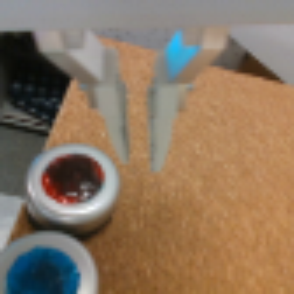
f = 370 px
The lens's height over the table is 27.4 cm.
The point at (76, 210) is 3.7 cm above the table.
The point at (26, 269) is 4.4 cm above the table.
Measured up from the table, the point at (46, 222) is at 2.6 cm.
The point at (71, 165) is 4.1 cm above the table.
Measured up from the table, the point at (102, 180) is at 3.9 cm.
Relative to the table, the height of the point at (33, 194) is 3.6 cm.
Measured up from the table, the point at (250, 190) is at 0.0 cm.
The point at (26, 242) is 3.9 cm above the table.
